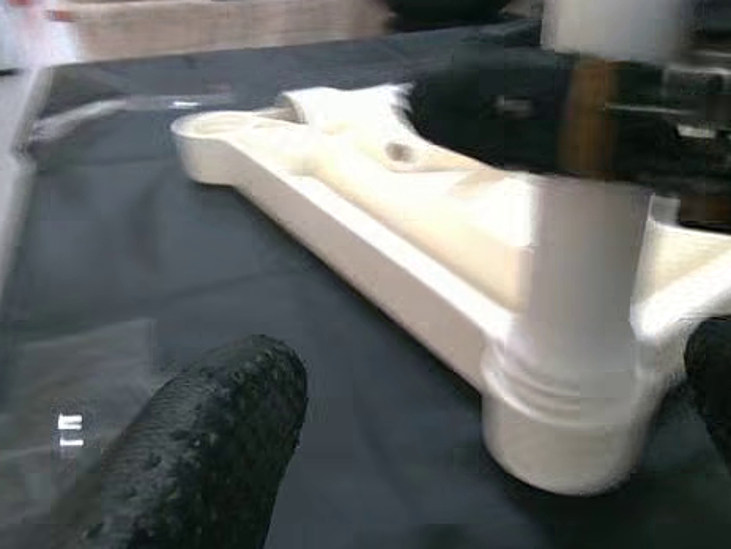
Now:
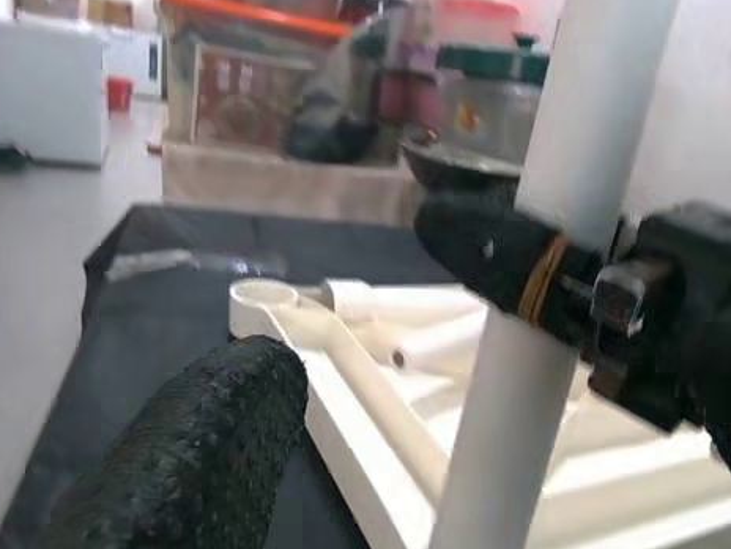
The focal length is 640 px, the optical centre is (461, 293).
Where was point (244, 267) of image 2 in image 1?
[188, 103]
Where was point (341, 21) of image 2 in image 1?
out of view
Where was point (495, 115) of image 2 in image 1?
out of view
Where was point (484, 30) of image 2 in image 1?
out of view
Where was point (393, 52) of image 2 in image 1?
out of view
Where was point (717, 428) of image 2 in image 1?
on the gripper
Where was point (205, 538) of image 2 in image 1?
on the gripper
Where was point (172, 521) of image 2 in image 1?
on the gripper
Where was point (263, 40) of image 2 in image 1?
out of view
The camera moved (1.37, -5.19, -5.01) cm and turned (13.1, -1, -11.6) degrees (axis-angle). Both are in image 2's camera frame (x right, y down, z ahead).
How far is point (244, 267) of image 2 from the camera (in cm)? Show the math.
Match in image 1: (188, 103)
Lens distortion: small
Without the rotation = (188, 103) rotated by (-13.1, 1, 11.6) degrees = (241, 208)
Shift in y = 208 − 267 = -59 px
Pixels from centre = 208 − 293 = -85 px
Depth = (focal length × move down − pixels from centre × move ahead) / shift = (640 × (-5.19) − (-85) × (-5.01)) / (-59) = (-3321.6 − 425.85) / (-59) = -3747.45 / (-59) = 63.5 cm
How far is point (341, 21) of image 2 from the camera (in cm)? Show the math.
Match in image 1: out of view, so can't triangulate
Depth ≈ 107.3 cm
